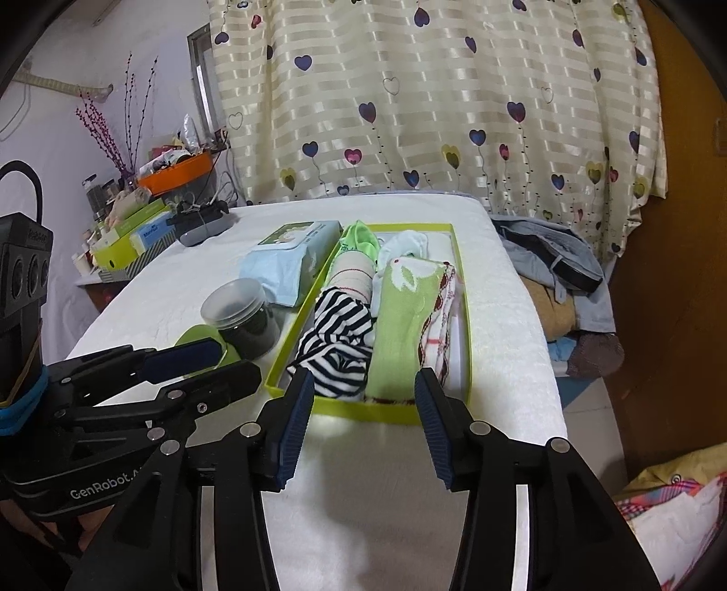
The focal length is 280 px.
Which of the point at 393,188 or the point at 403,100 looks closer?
the point at 403,100

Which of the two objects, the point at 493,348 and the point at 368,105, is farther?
the point at 368,105

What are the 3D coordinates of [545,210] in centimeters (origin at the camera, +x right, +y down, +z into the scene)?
(58.0, -29.7, 70.9)

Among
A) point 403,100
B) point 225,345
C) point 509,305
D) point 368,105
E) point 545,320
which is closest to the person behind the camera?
point 225,345

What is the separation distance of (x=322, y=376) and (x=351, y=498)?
9.3cm

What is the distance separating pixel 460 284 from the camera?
26.3cm

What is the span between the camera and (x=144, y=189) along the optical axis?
653 millimetres

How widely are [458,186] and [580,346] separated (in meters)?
0.553

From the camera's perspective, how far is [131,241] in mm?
566

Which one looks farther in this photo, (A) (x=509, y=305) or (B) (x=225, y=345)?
(A) (x=509, y=305)

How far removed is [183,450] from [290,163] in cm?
81.3

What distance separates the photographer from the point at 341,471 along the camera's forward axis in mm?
173

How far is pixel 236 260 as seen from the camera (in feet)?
1.489

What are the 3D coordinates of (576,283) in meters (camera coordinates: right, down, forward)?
(0.472, -0.047, 0.482)

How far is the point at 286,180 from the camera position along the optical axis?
75.1 centimetres

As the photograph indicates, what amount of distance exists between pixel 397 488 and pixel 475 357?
132mm

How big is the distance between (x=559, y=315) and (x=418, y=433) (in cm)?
52.9

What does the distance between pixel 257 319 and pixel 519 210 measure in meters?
0.837

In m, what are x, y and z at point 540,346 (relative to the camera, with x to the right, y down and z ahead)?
(0.170, 0.040, 0.225)

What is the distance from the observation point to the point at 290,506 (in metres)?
0.153

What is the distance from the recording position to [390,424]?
0.642 feet

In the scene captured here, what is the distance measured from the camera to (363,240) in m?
0.324

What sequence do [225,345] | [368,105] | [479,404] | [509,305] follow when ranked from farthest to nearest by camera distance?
[368,105] > [509,305] > [225,345] > [479,404]
